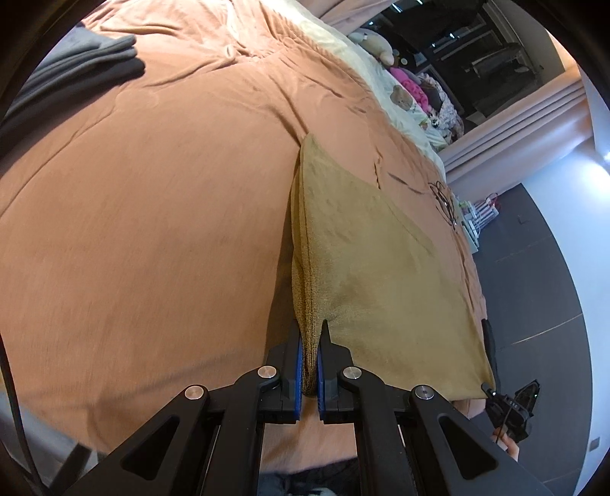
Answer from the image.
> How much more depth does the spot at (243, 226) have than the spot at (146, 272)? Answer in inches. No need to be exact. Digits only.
3
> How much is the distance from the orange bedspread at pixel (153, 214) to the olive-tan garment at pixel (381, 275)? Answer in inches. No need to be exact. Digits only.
10
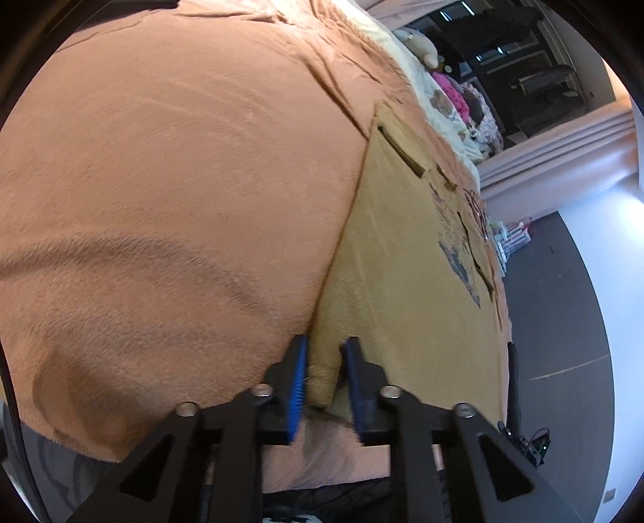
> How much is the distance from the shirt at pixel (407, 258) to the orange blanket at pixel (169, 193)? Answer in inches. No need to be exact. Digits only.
7
